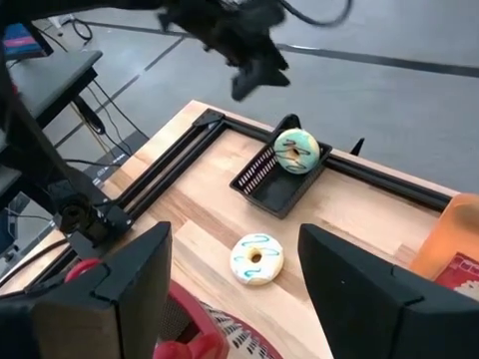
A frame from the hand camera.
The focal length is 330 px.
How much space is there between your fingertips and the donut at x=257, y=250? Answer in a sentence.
Right now, the donut at x=257, y=250 is 0.43 m from the gripper tips.

